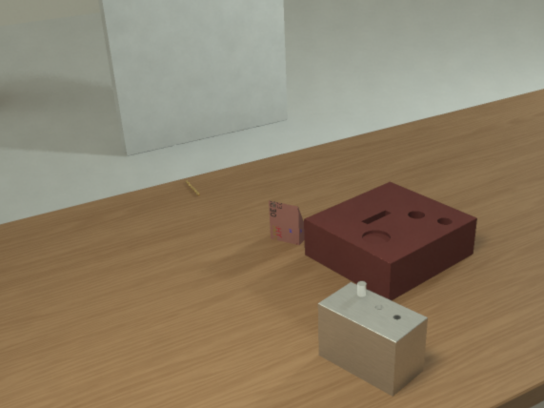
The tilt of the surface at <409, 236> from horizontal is 0 deg.
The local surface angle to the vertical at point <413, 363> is 0 deg.
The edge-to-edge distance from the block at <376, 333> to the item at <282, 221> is 0.21 m.
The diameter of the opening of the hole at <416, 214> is 0.02 m.
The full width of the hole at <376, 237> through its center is 0.04 m.
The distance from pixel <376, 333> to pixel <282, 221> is 0.32 m.
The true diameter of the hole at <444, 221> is 0.02 m.
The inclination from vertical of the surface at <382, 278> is 0 deg.
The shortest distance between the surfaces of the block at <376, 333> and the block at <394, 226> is 0.08 m.
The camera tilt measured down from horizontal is 27 deg.
